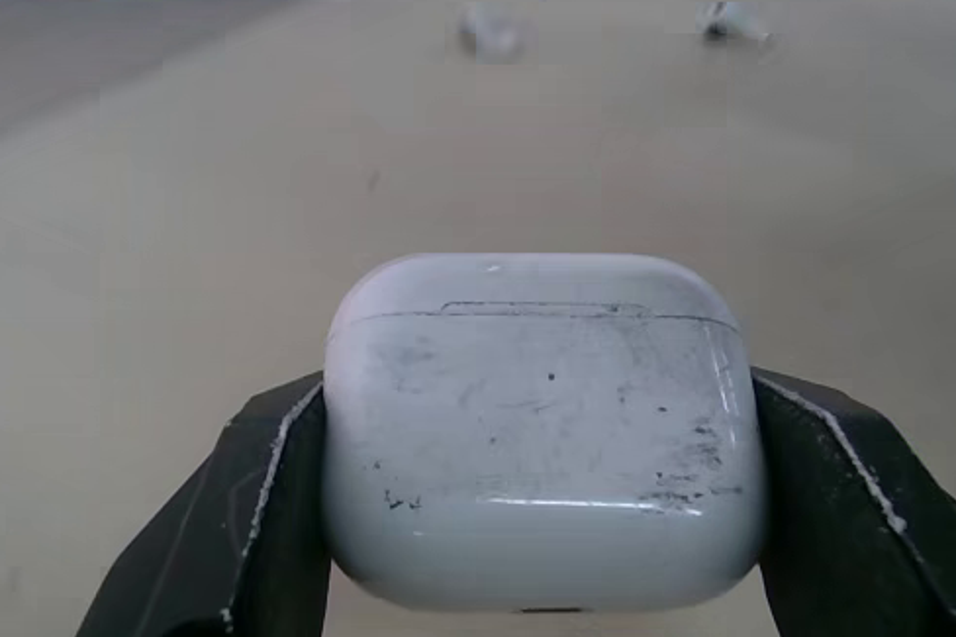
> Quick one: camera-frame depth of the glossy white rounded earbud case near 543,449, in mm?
Close to 81 millimeters.
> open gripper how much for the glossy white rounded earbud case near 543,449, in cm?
Probably around 4.7 centimeters.
